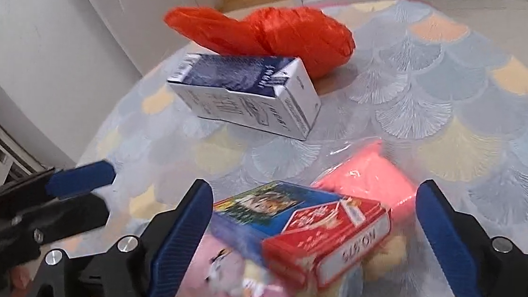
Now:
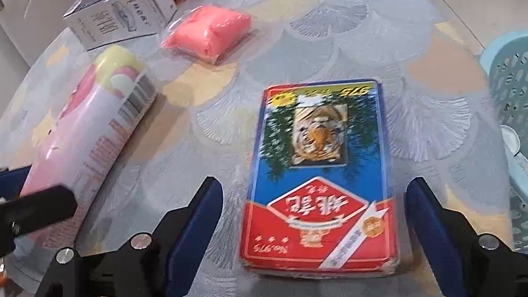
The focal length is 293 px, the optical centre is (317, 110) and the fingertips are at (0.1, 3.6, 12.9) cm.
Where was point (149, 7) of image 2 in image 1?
[291, 115]
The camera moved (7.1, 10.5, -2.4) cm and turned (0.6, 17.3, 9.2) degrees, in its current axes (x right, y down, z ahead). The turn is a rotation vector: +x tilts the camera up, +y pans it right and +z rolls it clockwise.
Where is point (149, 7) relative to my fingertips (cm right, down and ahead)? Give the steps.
In image 1: (291, 115)
Lens distortion: too large to triangulate
Depth by eye ≈ 21.7 cm
Right of the camera ≈ -14.9 cm
Down from the camera ≈ -9.1 cm
Offset = (right, down, depth) − fingertips = (-14.9, -9.1, 21.7) − (0.1, 3.6, 12.9) = (-15.0, -12.7, 8.8) cm
If I closed now, would that point be between the fingertips? no
